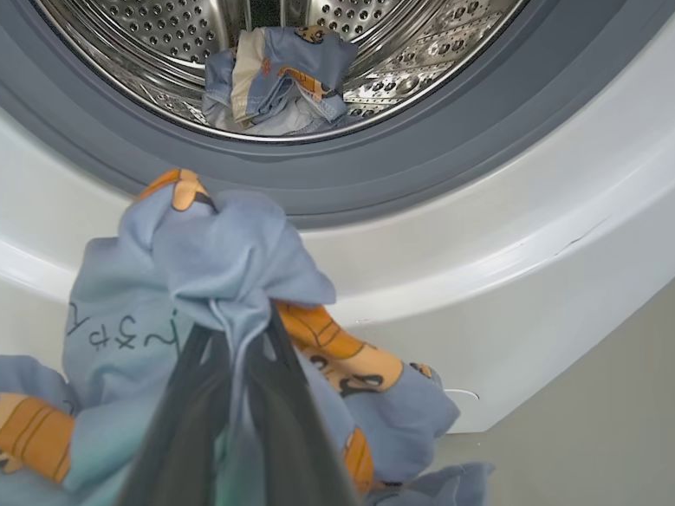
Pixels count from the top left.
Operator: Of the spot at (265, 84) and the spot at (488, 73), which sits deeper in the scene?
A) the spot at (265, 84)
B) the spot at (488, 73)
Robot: A)
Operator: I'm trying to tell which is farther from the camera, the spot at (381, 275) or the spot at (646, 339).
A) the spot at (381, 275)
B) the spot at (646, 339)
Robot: B)
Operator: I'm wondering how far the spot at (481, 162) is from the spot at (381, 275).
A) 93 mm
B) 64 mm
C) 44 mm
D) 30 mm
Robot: A)
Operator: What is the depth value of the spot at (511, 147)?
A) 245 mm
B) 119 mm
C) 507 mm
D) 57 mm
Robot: A)
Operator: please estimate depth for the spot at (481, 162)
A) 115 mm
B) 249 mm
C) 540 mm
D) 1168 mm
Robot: B)
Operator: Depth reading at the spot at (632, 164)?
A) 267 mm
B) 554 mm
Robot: A)
